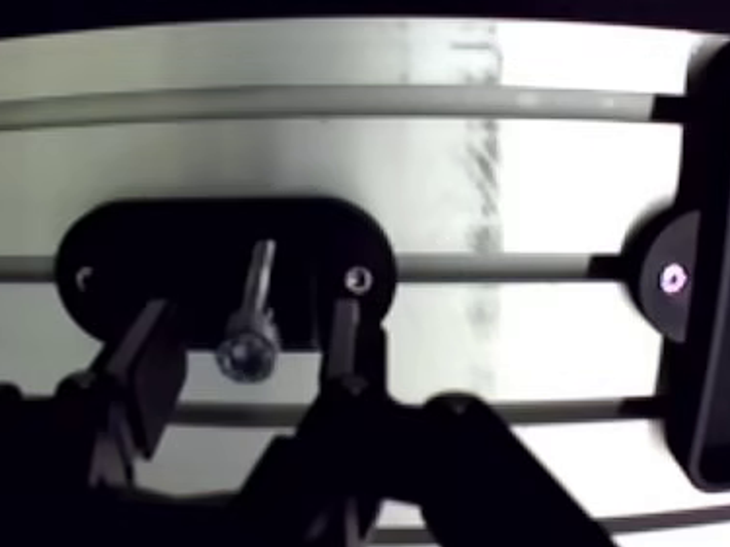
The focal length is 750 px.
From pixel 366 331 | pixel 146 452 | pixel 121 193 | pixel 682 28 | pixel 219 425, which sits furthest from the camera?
pixel 219 425

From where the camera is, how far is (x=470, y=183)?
216 millimetres

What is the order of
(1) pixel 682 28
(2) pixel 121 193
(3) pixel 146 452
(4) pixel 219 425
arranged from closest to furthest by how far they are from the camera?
1. (3) pixel 146 452
2. (1) pixel 682 28
3. (2) pixel 121 193
4. (4) pixel 219 425

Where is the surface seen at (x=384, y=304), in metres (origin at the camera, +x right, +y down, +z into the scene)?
(0.006, 0.009, 0.217)

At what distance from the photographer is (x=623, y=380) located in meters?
0.23

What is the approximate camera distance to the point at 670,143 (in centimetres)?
21.1

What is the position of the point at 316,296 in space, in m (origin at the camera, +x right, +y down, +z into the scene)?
(-0.014, 0.007, 0.215)

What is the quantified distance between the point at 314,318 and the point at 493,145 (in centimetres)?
7.2

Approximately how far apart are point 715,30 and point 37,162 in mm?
211

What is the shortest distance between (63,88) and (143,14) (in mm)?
34

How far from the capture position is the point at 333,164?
0.21 meters

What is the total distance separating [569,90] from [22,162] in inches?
6.70

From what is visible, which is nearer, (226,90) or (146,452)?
(146,452)

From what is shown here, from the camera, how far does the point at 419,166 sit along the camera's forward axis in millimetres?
215

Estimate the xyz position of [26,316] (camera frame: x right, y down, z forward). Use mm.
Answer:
(-113, 15, 231)

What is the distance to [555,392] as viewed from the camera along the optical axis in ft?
0.77

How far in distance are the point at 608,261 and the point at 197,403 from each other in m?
0.14

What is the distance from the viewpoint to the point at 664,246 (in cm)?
21.2

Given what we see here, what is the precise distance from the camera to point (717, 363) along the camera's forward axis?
0.23 metres

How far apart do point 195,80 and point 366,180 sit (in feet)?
0.19

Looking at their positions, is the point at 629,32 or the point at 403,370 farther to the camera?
the point at 403,370

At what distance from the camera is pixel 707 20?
195 millimetres

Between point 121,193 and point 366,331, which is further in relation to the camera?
point 121,193
